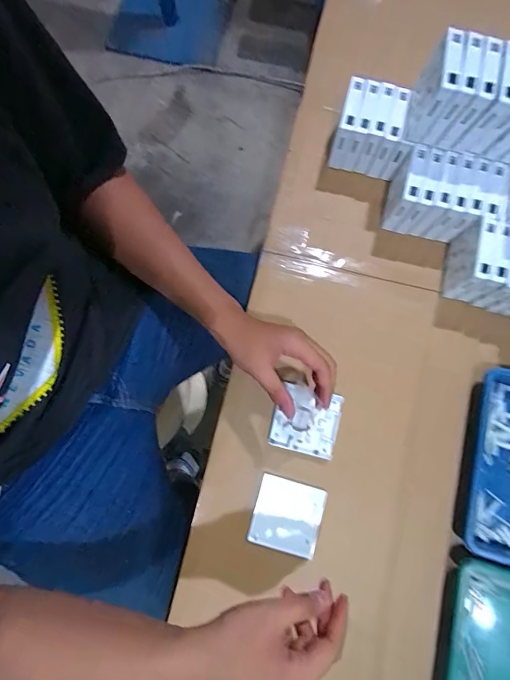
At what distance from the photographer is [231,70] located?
1.51 m

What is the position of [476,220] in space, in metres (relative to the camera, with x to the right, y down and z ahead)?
(0.300, -0.162, 0.501)

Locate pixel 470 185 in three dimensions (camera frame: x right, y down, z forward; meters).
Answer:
(0.295, -0.211, 0.507)

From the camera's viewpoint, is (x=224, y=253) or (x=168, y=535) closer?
(x=168, y=535)

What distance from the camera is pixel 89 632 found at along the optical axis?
332 millimetres

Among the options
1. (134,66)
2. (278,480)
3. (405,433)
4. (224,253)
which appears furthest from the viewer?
(134,66)

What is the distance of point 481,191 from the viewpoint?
505 millimetres

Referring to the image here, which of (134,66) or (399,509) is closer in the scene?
(399,509)

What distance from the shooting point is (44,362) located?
1.129 ft

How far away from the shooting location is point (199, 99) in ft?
4.85

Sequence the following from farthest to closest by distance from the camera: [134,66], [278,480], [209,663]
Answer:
[134,66] > [278,480] > [209,663]

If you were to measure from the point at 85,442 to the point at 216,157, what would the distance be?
129.3cm

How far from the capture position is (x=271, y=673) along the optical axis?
0.31 m

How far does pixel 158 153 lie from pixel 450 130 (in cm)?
118.5

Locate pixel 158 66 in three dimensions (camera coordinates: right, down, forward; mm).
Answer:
(-383, -1082, 1466)

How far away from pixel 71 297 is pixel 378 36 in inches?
33.52

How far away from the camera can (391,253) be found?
22.48 inches

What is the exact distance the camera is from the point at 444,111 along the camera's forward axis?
45.6cm

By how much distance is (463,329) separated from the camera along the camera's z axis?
548 millimetres

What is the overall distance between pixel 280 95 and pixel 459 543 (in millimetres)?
1573

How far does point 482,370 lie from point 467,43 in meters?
0.41

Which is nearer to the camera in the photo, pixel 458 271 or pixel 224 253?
pixel 458 271

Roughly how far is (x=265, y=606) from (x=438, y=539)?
0.28 meters
